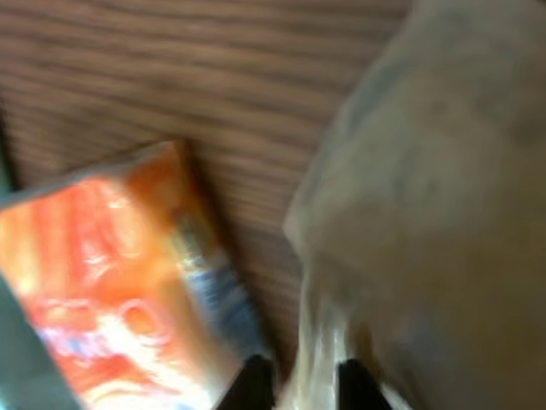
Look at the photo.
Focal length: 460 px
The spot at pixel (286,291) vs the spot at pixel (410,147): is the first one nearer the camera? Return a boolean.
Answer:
False
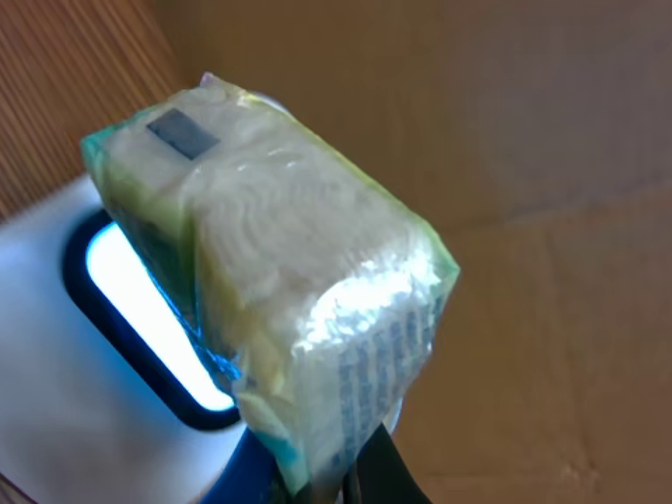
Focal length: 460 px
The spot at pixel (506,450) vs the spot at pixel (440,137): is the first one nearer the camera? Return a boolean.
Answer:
False
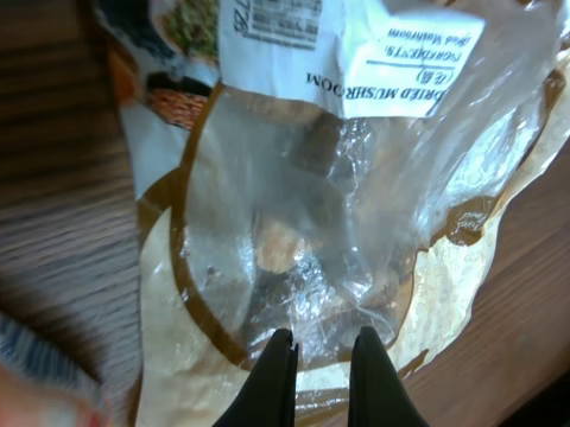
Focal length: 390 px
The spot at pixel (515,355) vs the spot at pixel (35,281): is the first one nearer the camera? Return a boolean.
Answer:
False
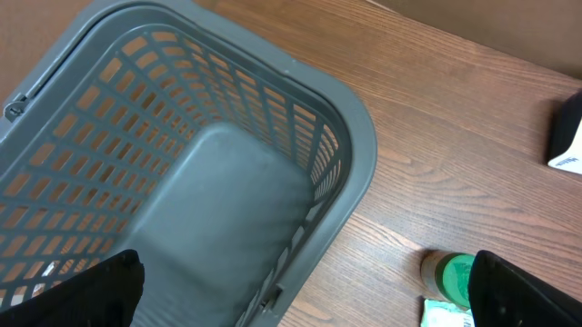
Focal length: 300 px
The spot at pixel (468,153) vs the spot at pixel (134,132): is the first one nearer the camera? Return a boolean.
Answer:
False
